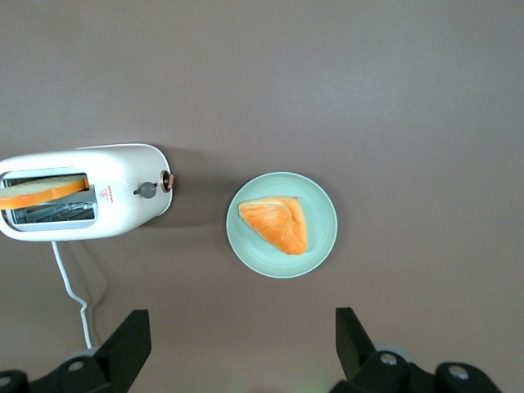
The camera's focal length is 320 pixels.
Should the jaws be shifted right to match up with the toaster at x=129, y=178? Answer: no
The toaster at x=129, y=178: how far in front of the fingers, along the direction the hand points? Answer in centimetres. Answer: Only counting the approach direction, the toaster at x=129, y=178 is forward of the fingertip plane by 29.5 centimetres.
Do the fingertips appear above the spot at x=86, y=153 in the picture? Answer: No.
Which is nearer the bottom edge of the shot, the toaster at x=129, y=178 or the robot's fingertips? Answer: The robot's fingertips are closer to the bottom edge than the toaster at x=129, y=178.
